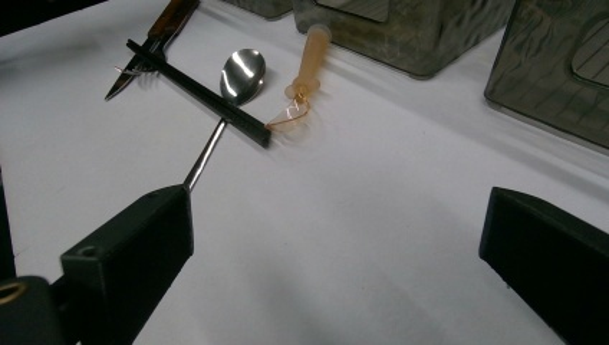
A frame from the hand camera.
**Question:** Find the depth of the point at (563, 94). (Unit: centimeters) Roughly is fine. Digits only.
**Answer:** 16

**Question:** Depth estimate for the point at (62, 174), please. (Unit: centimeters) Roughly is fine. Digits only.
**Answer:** 21

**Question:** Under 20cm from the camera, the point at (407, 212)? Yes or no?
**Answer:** Yes

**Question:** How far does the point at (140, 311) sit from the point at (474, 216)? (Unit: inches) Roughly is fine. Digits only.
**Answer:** 5

